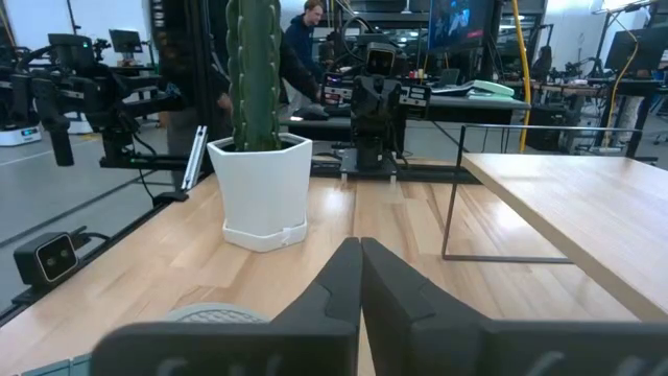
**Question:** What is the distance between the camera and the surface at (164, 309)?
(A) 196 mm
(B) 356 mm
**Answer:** B

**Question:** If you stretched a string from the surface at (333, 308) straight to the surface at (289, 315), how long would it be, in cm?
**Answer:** 0.8 cm.

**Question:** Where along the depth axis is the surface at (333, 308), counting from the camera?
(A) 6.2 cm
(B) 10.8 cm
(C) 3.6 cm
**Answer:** A

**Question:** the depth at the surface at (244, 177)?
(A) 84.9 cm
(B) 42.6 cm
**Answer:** B

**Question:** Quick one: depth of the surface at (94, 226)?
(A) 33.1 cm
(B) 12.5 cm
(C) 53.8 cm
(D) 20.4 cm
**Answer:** C

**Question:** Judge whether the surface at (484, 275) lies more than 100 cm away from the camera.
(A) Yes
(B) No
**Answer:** B

